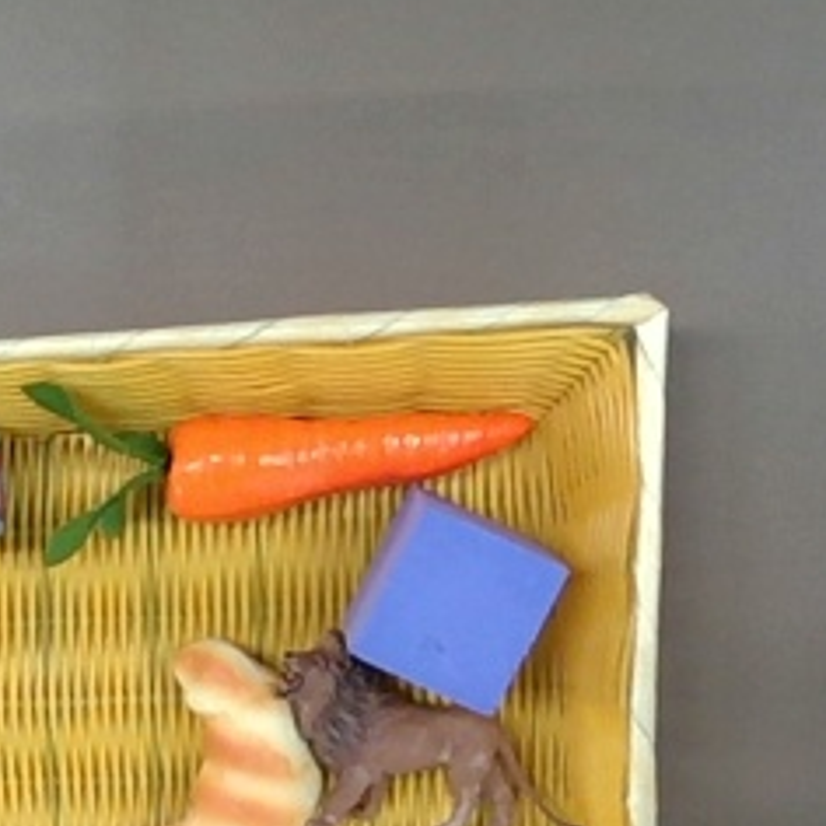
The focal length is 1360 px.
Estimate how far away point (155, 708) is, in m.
0.570
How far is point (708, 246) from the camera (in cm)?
52.3
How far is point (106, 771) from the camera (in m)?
0.576
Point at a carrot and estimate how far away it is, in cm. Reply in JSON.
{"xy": [225, 467], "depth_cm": 51.7}
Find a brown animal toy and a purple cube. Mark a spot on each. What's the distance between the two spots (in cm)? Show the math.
Brown animal toy: pixel (365, 729), depth ≈ 53.3 cm
Purple cube: pixel (456, 593), depth ≈ 49.2 cm
Difference across the image ≈ 6.2 cm
Depth difference = 53.3 - 49.2 = 4.1 cm
Straight-line distance = sqrt(difference across the image^2 + depth difference^2) = sqrt(6.2^2 + 4.1^2) = 7.4 cm
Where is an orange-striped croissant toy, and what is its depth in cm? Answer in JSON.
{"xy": [253, 799], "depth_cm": 54.0}
